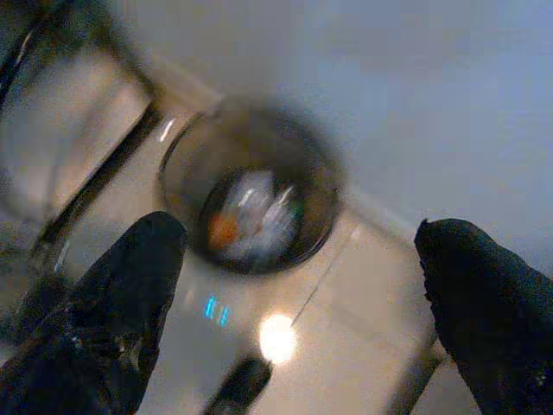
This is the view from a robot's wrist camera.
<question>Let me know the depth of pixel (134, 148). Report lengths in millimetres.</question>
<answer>Close to 704 mm.</answer>
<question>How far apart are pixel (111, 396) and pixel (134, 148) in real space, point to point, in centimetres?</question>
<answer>I'd say 70.6 cm.</answer>
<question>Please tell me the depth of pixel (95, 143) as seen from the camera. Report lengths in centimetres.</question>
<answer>Roughly 67.0 cm from the viewpoint.</answer>
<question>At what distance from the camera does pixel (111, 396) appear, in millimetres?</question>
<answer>Its depth is about 63 mm.</answer>
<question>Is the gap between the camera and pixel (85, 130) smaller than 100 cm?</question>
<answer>Yep</answer>
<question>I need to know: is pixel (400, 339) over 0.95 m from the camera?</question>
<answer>Nope</answer>
